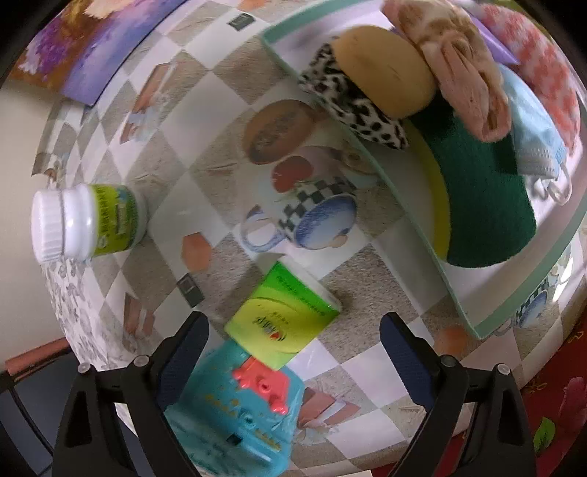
deeper object, point [416, 179] vs the spotted scrunchie located at [352, 99]: point [416, 179]
estimated 3D distance, the spotted scrunchie located at [352, 99] to the green label located at [115, 219]: 6.6 in
point [404, 375] z-depth: 3.1 in
the green label located at [115, 219] distance from viewpoint: 5.0 in
depth to point [258, 64]: 4.8 in
